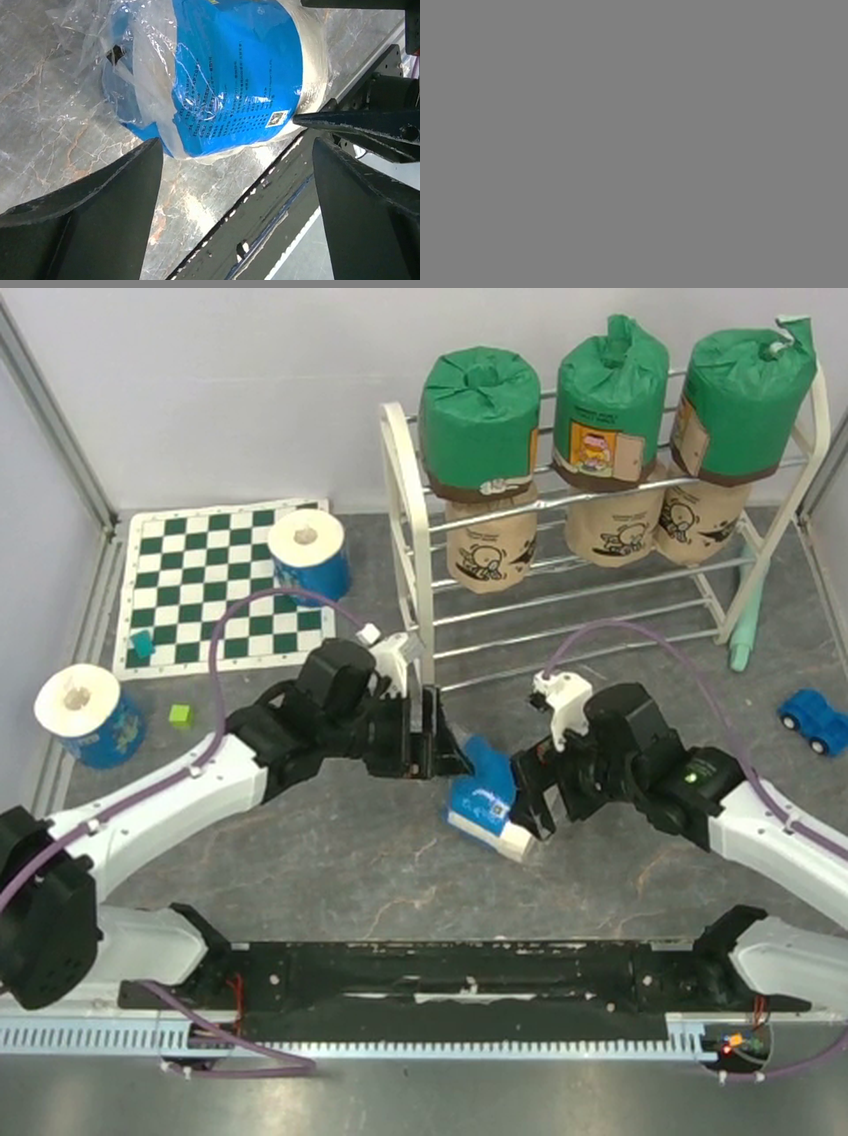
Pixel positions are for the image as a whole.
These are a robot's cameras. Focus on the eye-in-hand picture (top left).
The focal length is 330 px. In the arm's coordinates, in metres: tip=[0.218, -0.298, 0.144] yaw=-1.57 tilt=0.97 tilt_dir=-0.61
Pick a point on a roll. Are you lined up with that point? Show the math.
Roll: pixel (218, 67)
Going straight down, the gripper lands at: (192, 132)
Gap right in the image ~ 0.011 m
Gap up in the image ~ 0.034 m
Image right, in the arm's axes = (cos(yaw), sin(yaw)) = (cos(-1.57), sin(-1.57)) = (0.001, -1.000)
Image up, in the arm's axes = (-sin(yaw), cos(yaw)) = (1.000, 0.001)
Move = gap right * image right + gap up * image up = 0.011 * (0.001, -1.000) + 0.034 * (1.000, 0.001) = (0.034, -0.011) m
Goal = tip + move = (0.218, -0.298) + (0.034, -0.011) = (0.252, -0.309) m
Length of the move = sqrt(0.034**2 + (-0.011)**2) = 0.036 m
Lined up (within 0.02 m)? 0.036 >= 0.02, so no
